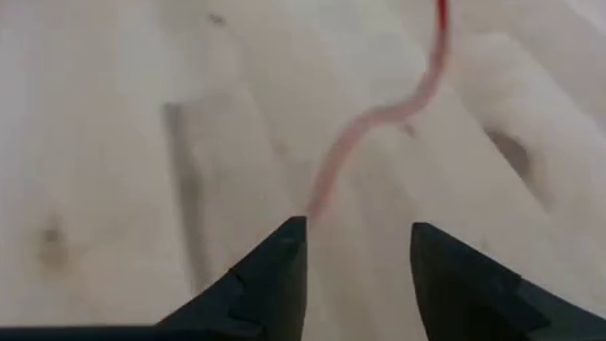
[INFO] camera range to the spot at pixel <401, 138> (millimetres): 183
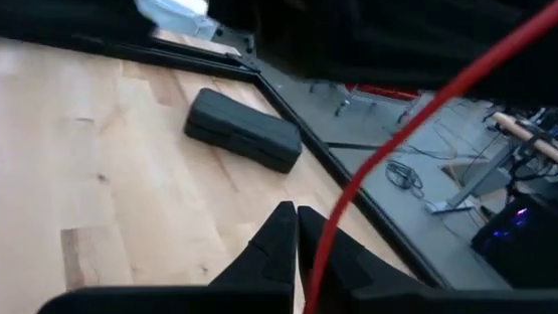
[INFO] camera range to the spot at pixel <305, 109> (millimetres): 2828
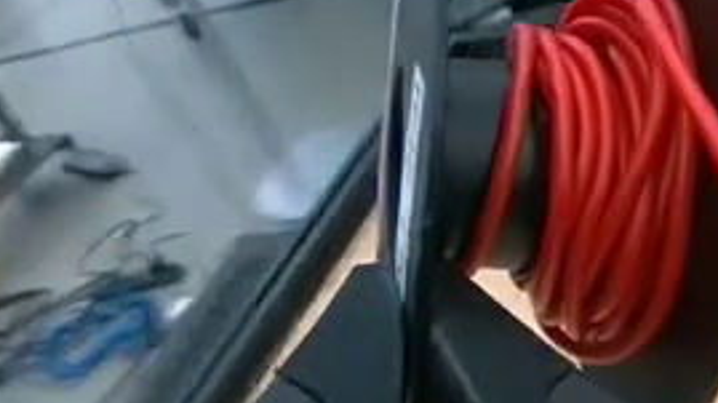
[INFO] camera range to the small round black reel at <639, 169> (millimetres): 95
